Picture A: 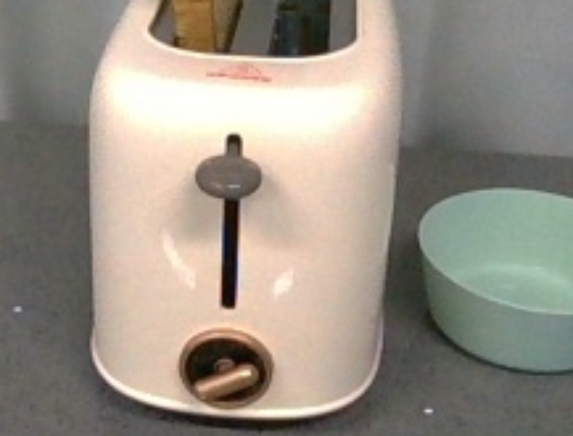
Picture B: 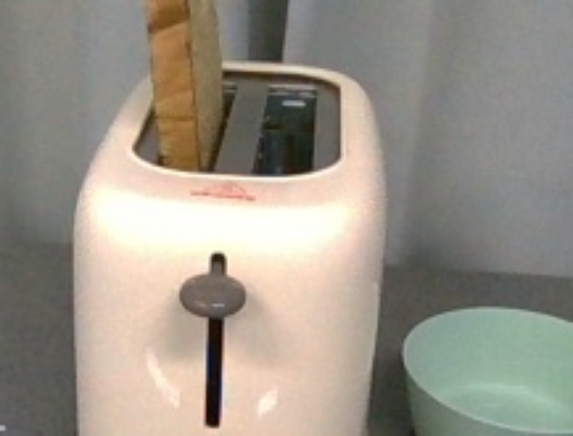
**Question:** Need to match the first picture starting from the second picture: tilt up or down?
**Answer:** down

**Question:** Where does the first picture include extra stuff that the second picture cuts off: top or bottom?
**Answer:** bottom

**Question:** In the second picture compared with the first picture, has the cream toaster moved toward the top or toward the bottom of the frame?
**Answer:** toward the bottom

